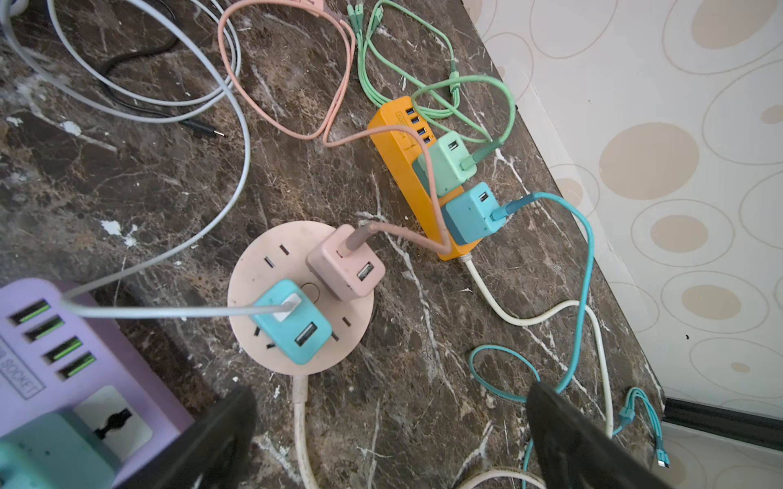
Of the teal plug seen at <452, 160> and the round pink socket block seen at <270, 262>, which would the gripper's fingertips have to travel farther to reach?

The teal plug

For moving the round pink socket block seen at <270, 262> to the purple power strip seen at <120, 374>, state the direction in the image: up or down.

Down

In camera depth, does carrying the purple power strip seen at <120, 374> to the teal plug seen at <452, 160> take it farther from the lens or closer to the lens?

Farther

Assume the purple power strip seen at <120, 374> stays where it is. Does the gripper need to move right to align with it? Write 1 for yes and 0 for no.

0

